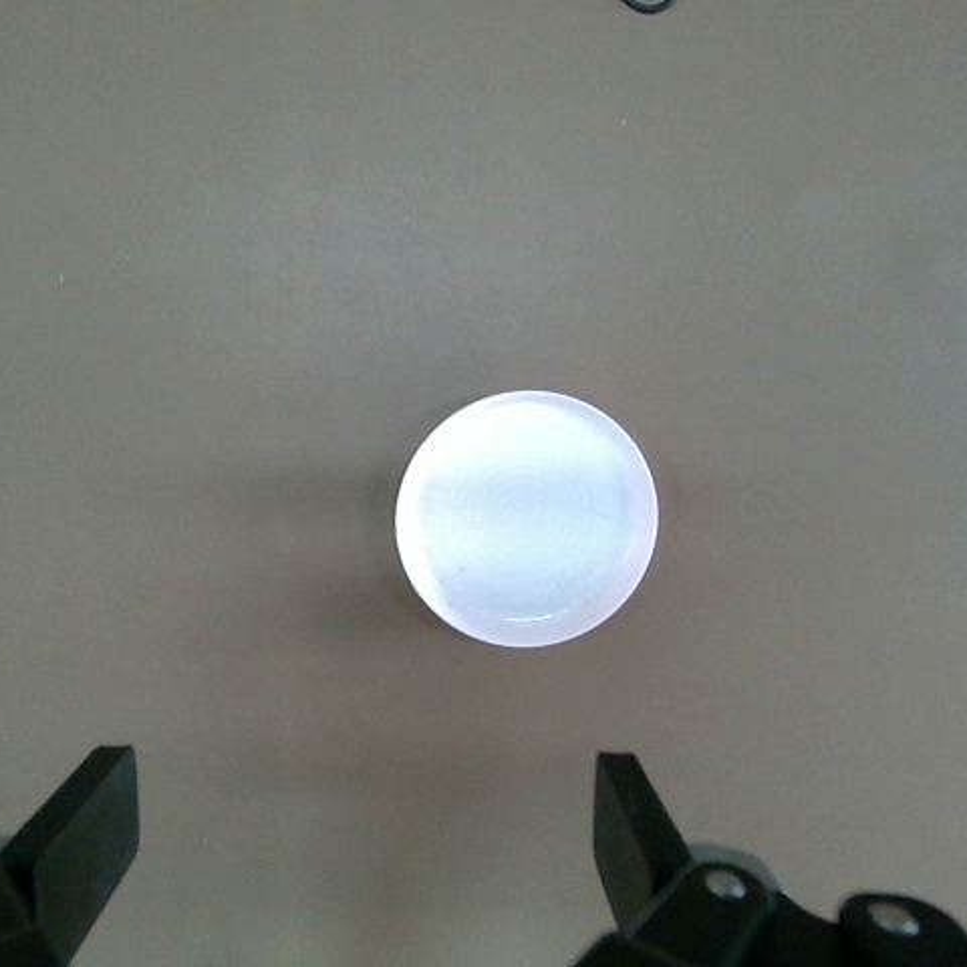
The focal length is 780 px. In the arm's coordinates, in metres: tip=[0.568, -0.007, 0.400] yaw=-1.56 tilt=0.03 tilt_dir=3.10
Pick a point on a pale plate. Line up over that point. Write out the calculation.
Pale plate: at (526, 516)
Spot straight below the gripper: (403, 492)
Gap right in the image ≈ 0.089 m
Gap up in the image ≈ -0.021 m
Image right, in the arm's axes = (cos(yaw), sin(yaw)) = (cos(-1.56), sin(-1.56)) = (0.011, -1.000)
Image up, in the arm's axes = (-sin(yaw), cos(yaw)) = (1.000, 0.011)
Move = gap right × image right + gap up × image up = 0.089 × (0.011, -1.000) + (-0.021) × (1.000, 0.011) = (-0.020, -0.089) m
Goal = tip + move = (0.568, -0.007) + (-0.020, -0.089) = (0.548, -0.096) m
Distance to move = √((-0.020)² + (-0.089)²) = 0.091 m
Lined up already (within 0.02 m)? 0.091 ≥ 0.02, so no
